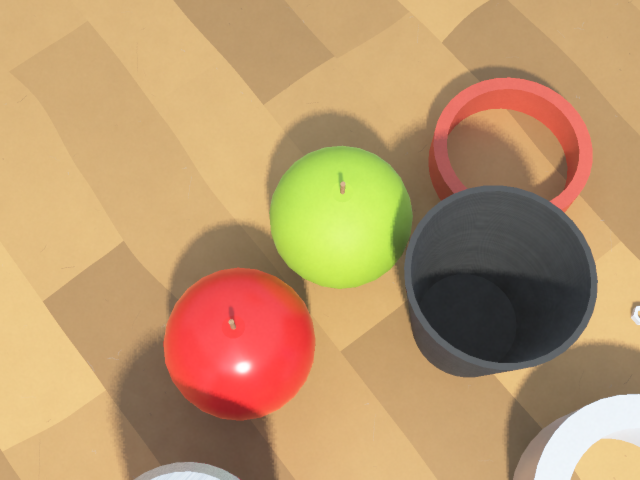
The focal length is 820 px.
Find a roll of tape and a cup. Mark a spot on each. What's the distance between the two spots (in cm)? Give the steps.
Roll of tape: at (525, 103), depth ≈ 49.2 cm
Cup: at (497, 282), depth ≈ 45.8 cm
Gap in the image plane ≈ 10.9 cm
Depth gap = 49.2 − 45.8 = 3.4 cm
Total distance = √(gap in the image plane² + depth gap²) = √(10.9² + 3.4²) = 11.4 cm
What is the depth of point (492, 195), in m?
0.39
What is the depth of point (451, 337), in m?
0.45
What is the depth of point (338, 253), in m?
0.41
